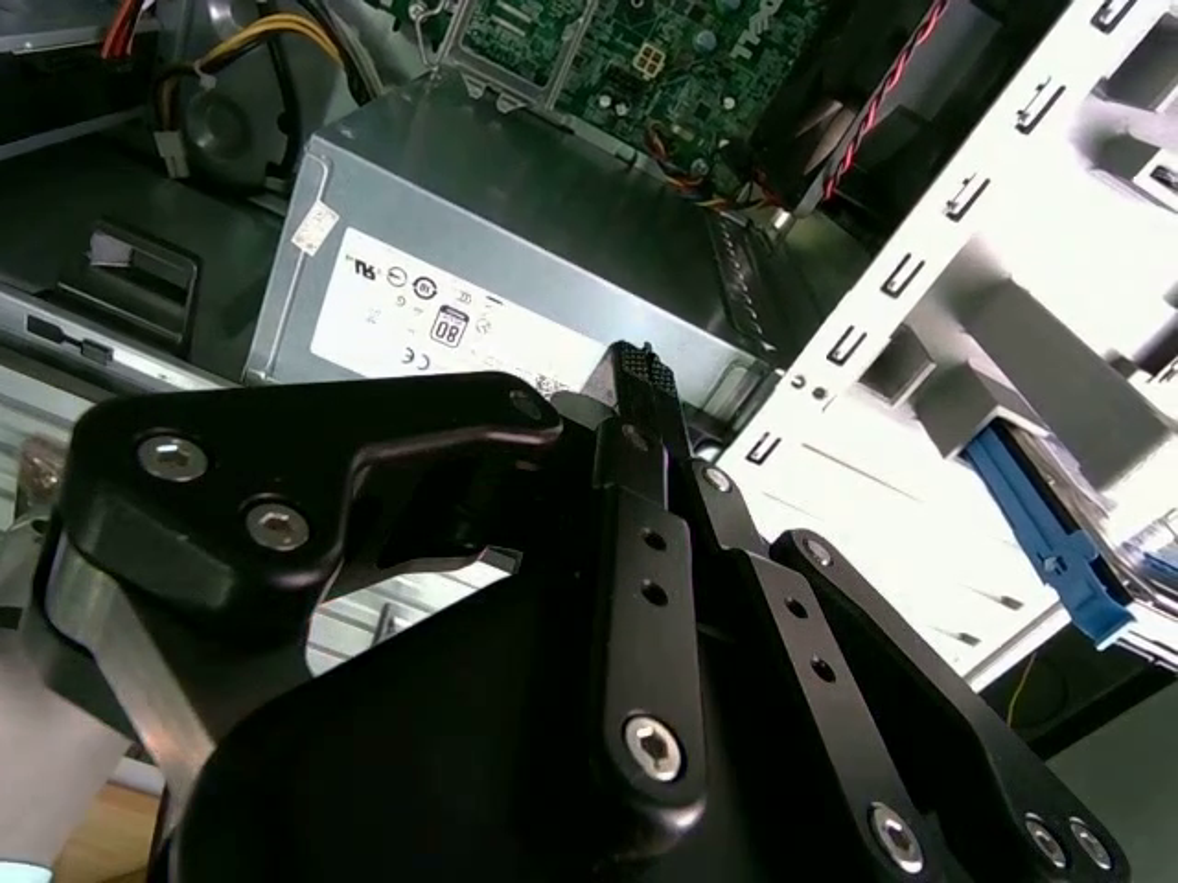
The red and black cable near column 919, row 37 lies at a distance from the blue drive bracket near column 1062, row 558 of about 219 mm.
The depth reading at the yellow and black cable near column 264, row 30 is 254 mm.
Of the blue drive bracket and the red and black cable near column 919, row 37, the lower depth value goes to the red and black cable.
